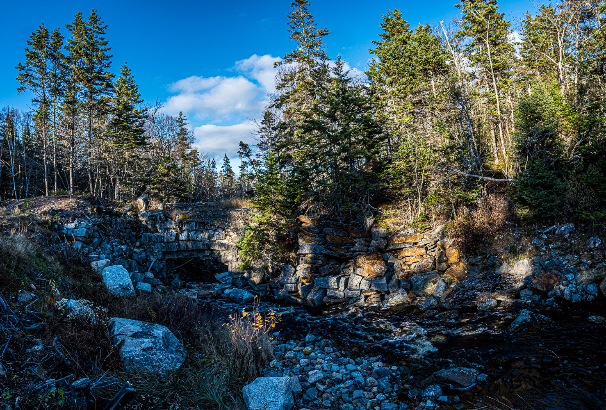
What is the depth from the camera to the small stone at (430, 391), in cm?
503.5
